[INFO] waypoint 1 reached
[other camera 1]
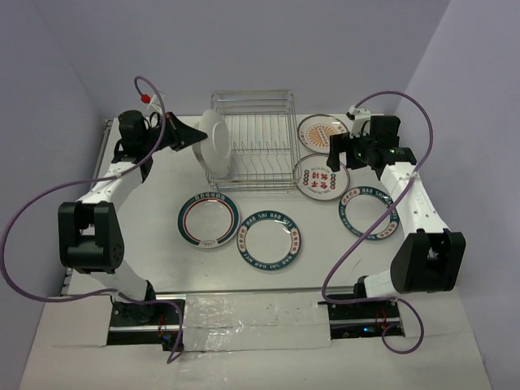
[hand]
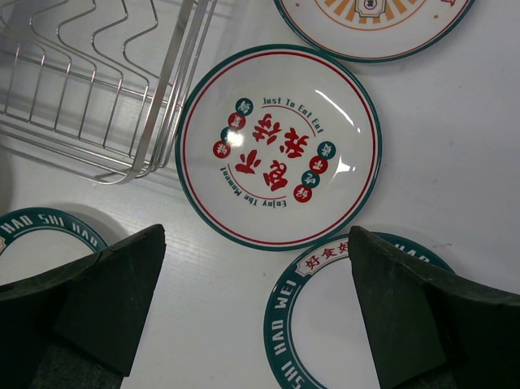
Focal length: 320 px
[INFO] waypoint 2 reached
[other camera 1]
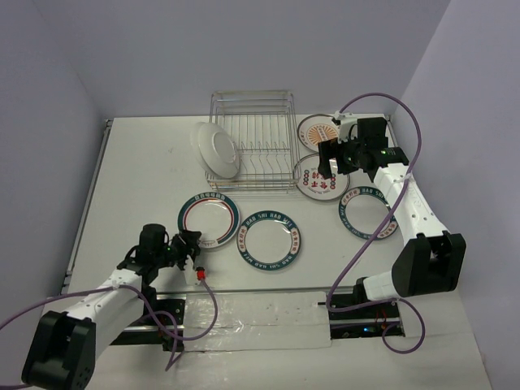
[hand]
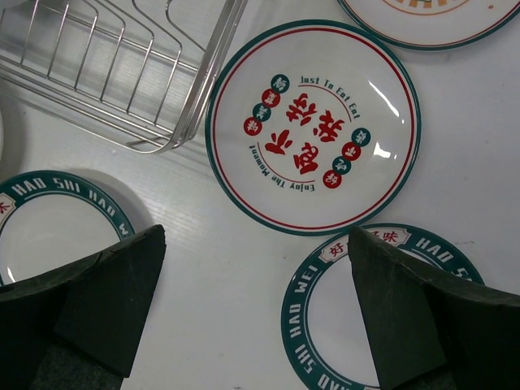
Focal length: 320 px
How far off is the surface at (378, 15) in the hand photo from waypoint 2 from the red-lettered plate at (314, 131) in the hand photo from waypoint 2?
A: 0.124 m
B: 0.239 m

A

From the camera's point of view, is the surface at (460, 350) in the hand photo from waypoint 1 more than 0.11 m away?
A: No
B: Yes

A

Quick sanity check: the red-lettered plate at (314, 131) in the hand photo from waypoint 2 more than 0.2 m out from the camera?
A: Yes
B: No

A

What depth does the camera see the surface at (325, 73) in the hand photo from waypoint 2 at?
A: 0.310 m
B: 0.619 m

A

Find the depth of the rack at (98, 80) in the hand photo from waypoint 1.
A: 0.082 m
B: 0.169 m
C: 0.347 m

C

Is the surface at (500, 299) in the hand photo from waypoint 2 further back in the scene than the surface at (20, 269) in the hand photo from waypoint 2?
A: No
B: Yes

A

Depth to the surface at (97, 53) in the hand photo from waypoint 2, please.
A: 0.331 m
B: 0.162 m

A

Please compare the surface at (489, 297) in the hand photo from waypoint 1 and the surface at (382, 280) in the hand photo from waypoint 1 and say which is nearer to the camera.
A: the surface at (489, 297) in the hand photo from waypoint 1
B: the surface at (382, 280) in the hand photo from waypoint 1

A

